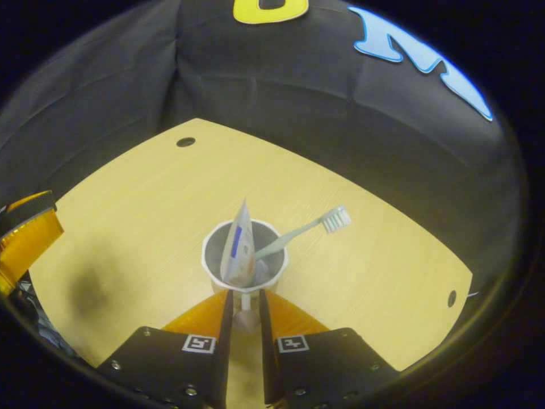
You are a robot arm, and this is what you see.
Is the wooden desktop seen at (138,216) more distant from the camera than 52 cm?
No
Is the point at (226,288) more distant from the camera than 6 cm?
Yes
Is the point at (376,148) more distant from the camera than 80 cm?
No
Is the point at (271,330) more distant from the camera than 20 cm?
No
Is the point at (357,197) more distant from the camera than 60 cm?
No
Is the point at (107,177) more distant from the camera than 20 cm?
Yes
